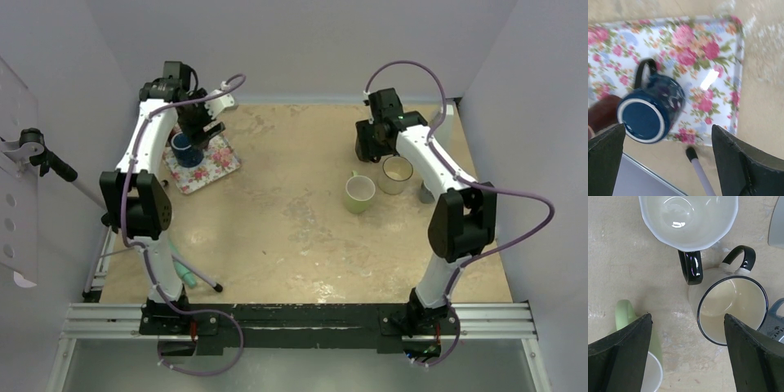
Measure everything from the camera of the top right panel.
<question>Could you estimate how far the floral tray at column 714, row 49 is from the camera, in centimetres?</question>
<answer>It's about 26.7 cm away.</answer>
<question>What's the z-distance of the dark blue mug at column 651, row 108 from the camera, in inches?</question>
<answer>Maybe 8.8 in.</answer>
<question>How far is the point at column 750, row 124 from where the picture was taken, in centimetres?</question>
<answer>30.2 cm from the camera.</answer>
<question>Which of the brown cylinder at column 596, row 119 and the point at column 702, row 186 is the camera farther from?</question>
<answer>The point at column 702, row 186, it's more distant.</answer>
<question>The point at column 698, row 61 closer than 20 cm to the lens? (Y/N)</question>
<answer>N</answer>
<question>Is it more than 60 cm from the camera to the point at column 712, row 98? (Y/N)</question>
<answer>N</answer>
